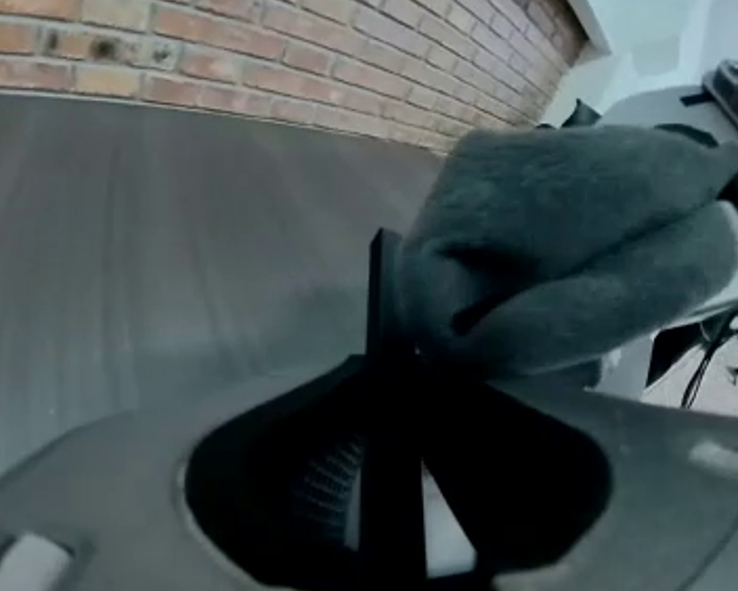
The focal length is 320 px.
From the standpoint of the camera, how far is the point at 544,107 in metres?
1.079

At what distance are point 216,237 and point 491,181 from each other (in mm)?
327

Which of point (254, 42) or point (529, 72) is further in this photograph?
point (529, 72)

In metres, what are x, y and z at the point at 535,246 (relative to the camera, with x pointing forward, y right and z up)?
(0.079, 0.045, 0.012)

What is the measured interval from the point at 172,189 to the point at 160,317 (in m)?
0.189

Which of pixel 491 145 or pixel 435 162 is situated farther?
pixel 435 162

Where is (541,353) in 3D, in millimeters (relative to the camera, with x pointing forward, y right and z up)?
(73, 41, -16)

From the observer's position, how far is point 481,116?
3.029 ft

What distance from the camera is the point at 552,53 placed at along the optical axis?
0.837 meters

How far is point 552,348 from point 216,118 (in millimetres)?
648

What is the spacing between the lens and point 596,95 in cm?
93.0

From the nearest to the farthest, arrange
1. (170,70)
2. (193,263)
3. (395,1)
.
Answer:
(193,263) < (170,70) < (395,1)

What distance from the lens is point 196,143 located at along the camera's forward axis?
43.2 centimetres

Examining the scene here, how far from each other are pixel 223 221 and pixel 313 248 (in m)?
0.113

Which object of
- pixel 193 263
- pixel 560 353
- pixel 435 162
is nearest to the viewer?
pixel 560 353

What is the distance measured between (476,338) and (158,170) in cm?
44.3

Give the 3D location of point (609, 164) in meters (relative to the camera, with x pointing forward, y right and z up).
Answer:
(0.067, 0.066, 0.032)

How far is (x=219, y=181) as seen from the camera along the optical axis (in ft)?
1.305

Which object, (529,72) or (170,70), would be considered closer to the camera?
(170,70)

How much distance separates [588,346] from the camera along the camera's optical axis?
70 millimetres

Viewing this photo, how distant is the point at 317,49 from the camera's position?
0.511 m

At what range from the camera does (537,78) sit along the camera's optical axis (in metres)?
0.912

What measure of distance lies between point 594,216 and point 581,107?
121.8 cm
